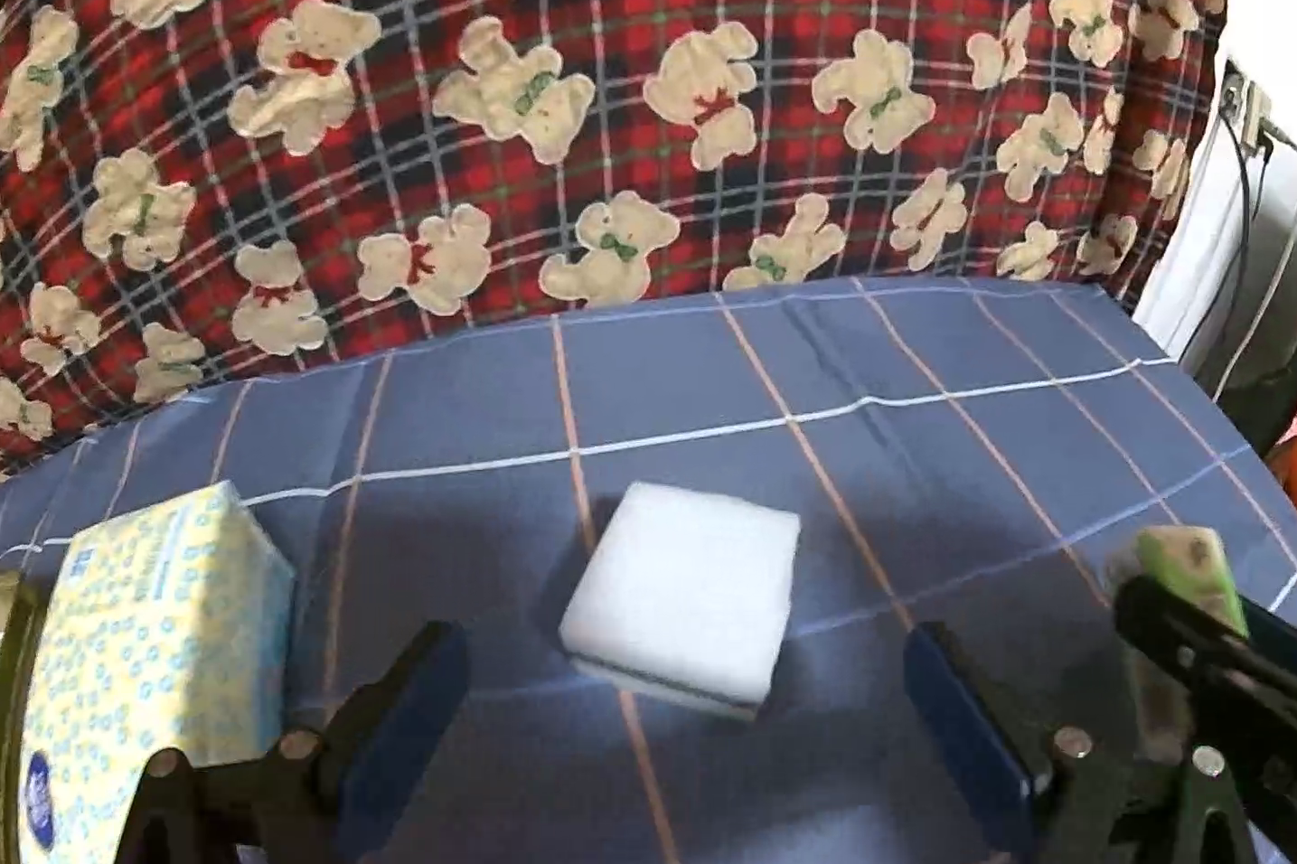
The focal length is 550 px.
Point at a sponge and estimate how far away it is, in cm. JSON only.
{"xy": [687, 592], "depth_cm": 14.0}
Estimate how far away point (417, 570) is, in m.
0.168
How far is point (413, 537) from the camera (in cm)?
17.8
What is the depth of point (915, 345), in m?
0.273
